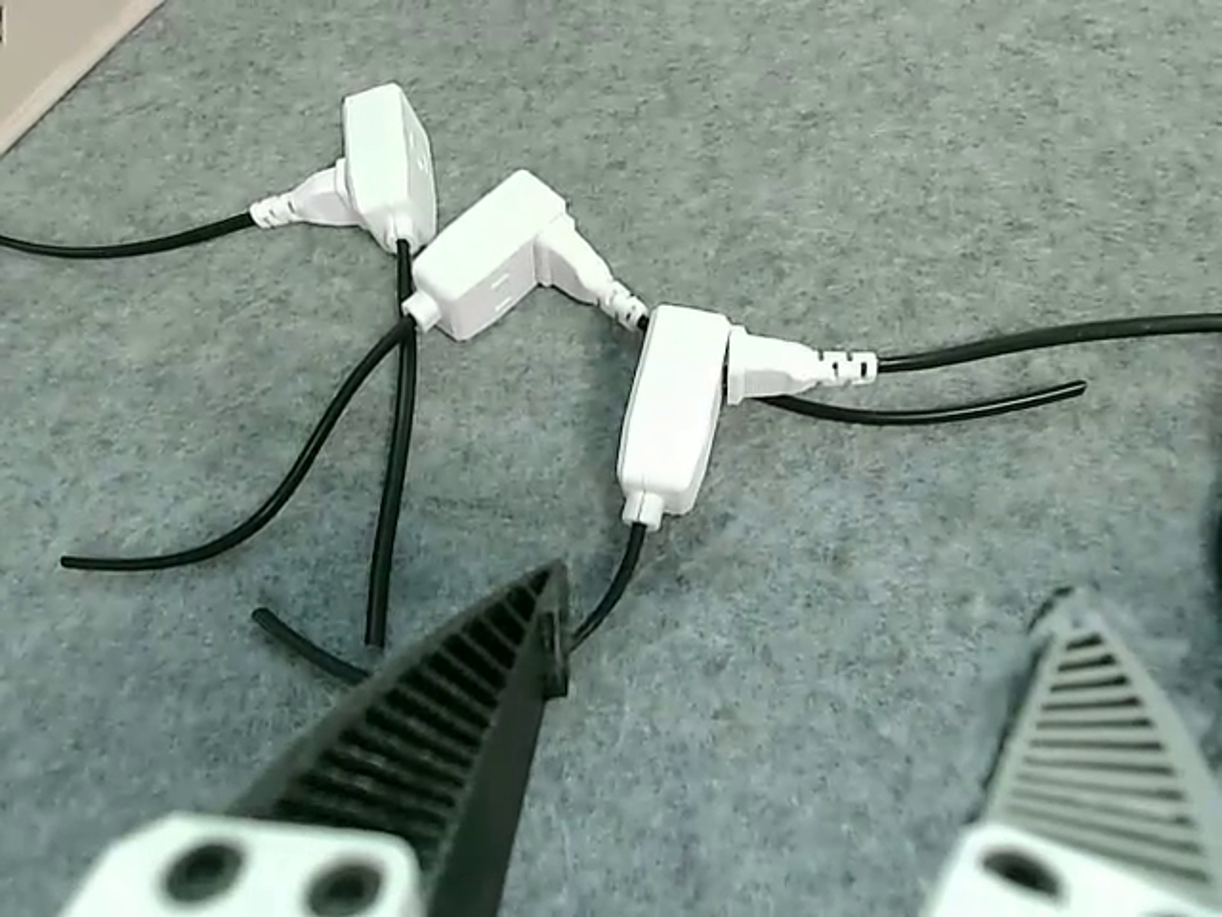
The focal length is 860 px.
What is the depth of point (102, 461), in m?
0.253
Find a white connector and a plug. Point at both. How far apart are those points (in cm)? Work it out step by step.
White connector: pixel (516, 243), depth ≈ 24.7 cm
Plug: pixel (676, 386), depth ≈ 20.9 cm
Difference across the image ≈ 6.2 cm
Depth difference = 24.7 − 20.9 = 3.8 cm
Distance = √(difference across the image² + depth difference²) = √(6.2² + 3.8²) = 7.3 cm
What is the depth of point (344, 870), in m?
0.074
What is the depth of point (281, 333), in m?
0.271
